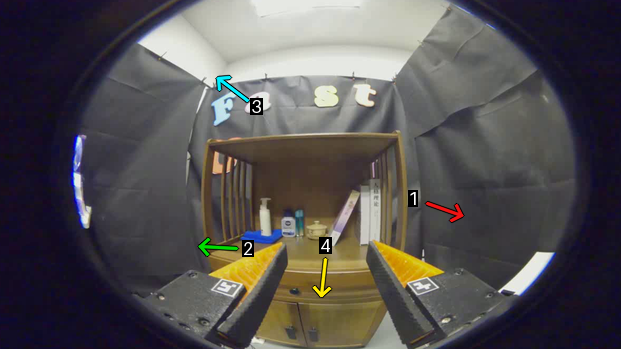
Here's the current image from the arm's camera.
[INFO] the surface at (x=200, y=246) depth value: 41 in
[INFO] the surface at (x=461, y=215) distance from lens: 22 in
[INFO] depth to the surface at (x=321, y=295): 13 in
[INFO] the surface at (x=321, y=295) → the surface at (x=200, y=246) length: 48 in
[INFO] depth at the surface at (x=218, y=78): 57 in
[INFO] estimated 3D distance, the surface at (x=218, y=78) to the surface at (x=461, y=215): 101 in
